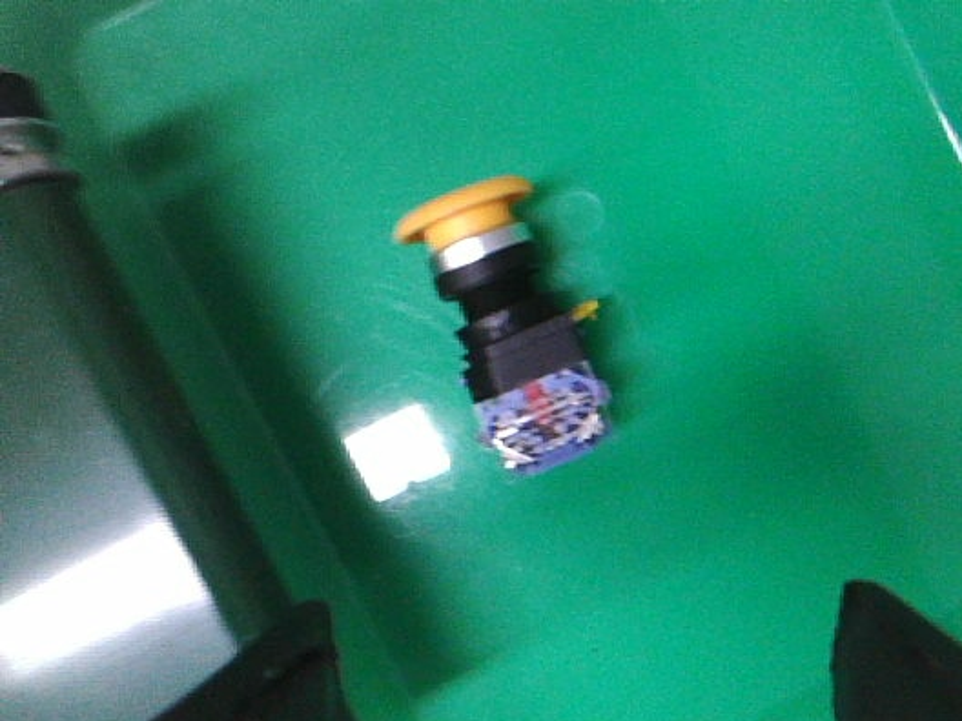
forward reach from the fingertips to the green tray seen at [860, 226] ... 17 cm
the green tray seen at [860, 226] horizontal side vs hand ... right
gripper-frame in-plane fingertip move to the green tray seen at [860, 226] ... 8 cm to the right and 3 cm up
